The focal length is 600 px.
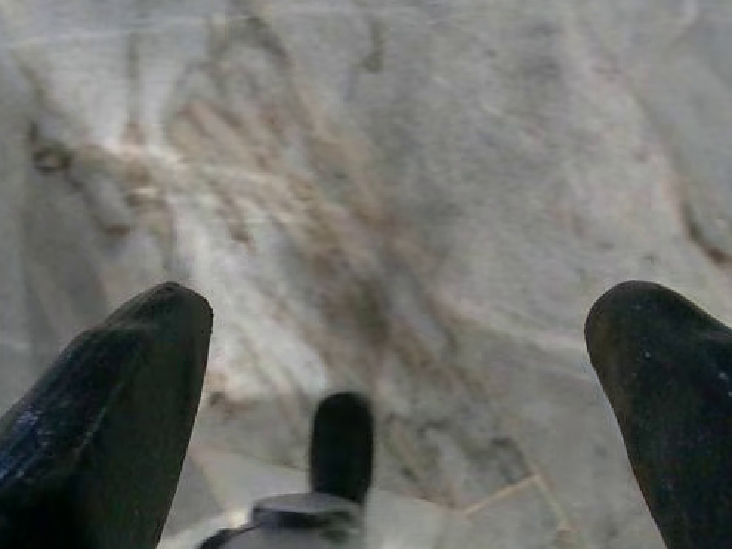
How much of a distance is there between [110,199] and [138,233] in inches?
2.02

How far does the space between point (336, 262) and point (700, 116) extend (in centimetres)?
44.6

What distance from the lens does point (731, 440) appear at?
0.213 ft

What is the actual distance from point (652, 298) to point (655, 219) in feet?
2.145

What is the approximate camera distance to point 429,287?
2.194 ft

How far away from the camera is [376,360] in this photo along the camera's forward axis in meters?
0.662

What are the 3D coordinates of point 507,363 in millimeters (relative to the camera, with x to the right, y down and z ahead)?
(157, 99, 661)

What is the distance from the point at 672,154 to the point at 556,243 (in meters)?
0.167

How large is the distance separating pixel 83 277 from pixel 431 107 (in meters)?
0.435

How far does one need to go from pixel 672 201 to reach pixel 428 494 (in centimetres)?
42.6

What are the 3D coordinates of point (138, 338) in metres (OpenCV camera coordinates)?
(-0.028, 0.008, 0.074)

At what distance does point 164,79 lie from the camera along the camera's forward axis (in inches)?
27.28

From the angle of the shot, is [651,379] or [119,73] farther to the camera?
[119,73]

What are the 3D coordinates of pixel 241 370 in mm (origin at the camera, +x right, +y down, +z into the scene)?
(-137, 107, 662)

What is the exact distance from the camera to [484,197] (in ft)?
2.218

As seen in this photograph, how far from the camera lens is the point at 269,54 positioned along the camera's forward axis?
693 millimetres

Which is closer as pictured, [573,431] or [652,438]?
[652,438]

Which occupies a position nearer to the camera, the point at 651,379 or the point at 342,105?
the point at 651,379

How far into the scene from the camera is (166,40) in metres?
0.697

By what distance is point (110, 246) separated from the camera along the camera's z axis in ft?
2.218

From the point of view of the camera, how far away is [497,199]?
0.676 metres
